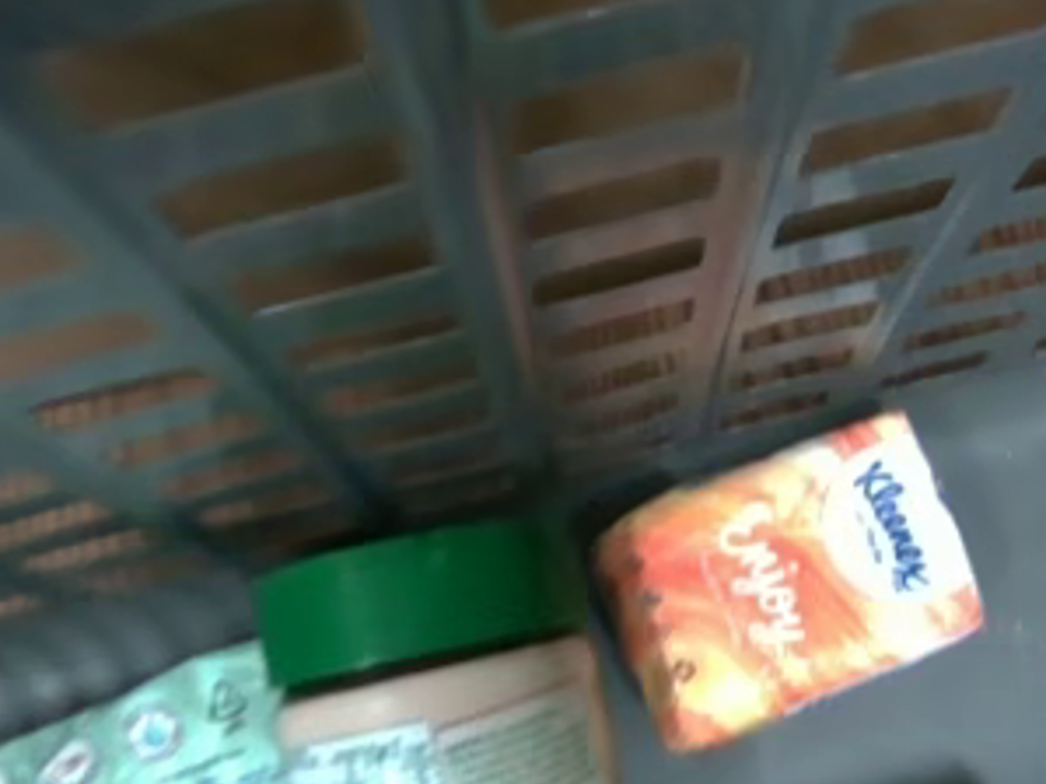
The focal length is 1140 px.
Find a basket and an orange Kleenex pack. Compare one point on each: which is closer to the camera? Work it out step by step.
Basket: at (71, 267), depth ≈ 12.2 cm
Orange Kleenex pack: at (792, 579), depth ≈ 25.2 cm
Compare the depths: 12.2 < 25.2
Closer: basket
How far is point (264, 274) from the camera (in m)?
0.134
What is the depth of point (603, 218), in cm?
14.2
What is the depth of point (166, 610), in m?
0.269
